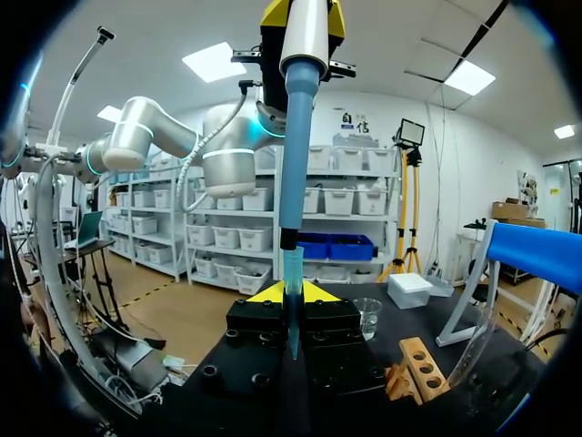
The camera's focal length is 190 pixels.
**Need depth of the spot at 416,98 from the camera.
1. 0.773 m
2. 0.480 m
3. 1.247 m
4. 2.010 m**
4

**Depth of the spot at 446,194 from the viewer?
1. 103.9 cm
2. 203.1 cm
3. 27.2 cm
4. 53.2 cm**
2

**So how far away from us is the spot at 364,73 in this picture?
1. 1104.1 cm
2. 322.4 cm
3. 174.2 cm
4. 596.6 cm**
3

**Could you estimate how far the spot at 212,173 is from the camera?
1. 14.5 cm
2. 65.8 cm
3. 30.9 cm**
3

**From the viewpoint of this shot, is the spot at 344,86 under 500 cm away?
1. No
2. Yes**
2

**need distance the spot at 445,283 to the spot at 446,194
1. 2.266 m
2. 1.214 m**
1

